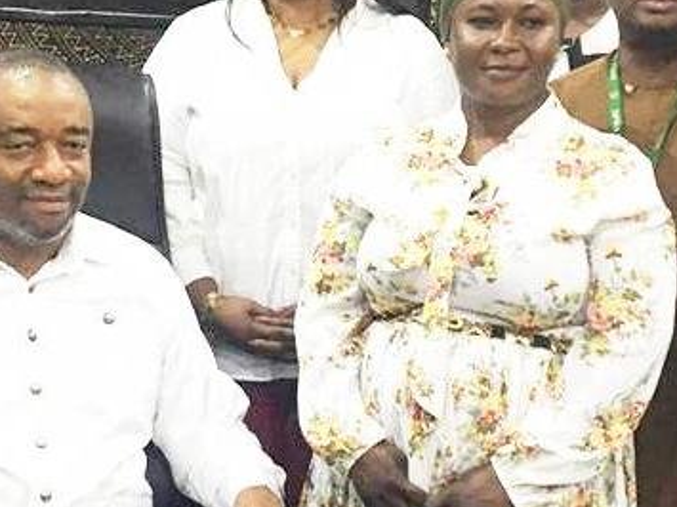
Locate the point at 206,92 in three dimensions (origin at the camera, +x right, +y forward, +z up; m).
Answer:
(-0.23, 2.69, 0.28)

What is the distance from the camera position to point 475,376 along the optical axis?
6.90ft

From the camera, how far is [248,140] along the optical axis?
264 cm

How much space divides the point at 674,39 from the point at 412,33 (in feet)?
1.52

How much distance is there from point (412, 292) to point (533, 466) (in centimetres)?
28

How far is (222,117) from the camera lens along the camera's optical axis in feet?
8.73

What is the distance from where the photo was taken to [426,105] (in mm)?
2683

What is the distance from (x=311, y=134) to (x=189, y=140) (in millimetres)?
222

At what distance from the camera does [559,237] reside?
2119 mm

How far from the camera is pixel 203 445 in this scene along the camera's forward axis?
2232 millimetres

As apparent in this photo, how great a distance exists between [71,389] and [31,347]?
0.08 metres

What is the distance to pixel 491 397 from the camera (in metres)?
2.11

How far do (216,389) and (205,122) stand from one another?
0.57 meters

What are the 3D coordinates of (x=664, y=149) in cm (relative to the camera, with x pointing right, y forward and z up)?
(52, 254, 17)

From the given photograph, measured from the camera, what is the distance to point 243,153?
2637 mm

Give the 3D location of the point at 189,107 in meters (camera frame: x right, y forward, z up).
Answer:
(-0.26, 2.70, 0.26)

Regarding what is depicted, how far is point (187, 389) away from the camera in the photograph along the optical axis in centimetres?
227

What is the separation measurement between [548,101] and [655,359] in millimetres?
388
